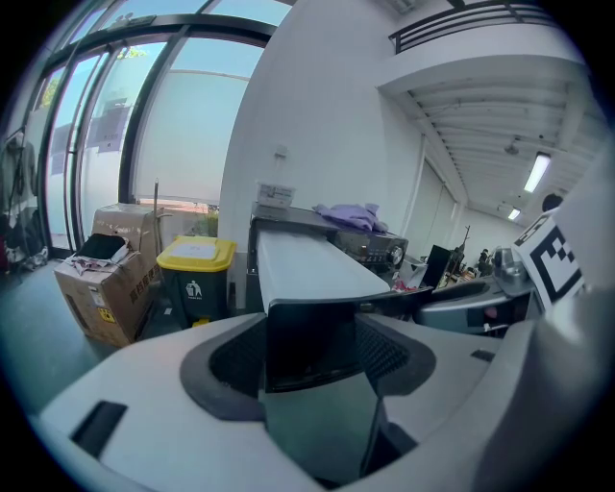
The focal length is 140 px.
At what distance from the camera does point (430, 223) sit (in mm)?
2730

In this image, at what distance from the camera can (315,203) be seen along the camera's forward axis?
1.197 meters

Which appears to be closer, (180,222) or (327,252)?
(327,252)

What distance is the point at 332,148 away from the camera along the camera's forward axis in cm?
108.9

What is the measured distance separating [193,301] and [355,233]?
33.93 inches

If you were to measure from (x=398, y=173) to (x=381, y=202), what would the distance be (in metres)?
0.471

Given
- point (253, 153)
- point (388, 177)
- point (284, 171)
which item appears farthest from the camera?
point (388, 177)

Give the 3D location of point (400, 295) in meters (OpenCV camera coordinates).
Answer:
(0.081, 0.046, 0.113)

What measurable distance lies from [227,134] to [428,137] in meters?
2.712

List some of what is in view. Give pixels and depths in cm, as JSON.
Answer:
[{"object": "panel", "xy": [308, 341], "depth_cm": 9.9}]

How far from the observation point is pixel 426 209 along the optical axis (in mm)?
2408

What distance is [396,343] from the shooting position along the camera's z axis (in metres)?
0.054

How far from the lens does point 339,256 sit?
205 mm

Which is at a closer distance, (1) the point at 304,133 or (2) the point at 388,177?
(1) the point at 304,133

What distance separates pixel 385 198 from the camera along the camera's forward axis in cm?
156.4

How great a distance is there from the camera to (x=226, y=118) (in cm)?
85.2

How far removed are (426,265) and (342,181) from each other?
1.552 metres

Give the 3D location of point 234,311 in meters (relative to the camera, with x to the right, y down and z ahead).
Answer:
(-0.564, 0.519, 0.975)
